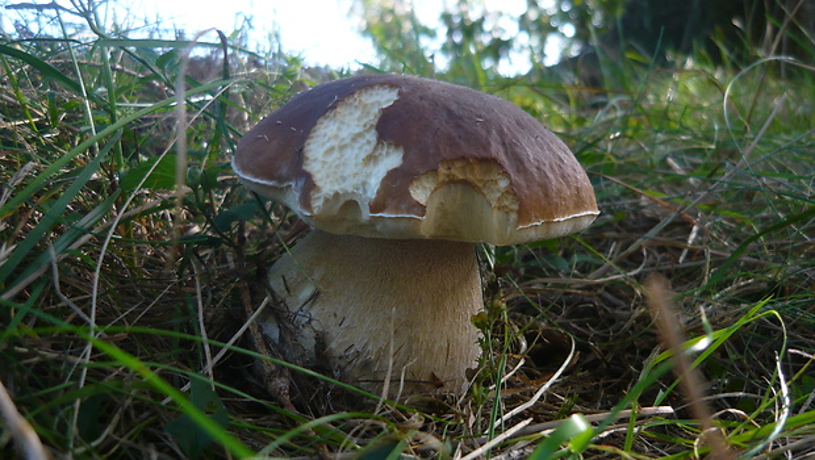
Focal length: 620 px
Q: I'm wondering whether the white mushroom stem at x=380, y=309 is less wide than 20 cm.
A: yes
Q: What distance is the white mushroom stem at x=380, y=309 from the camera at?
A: 9.6 in
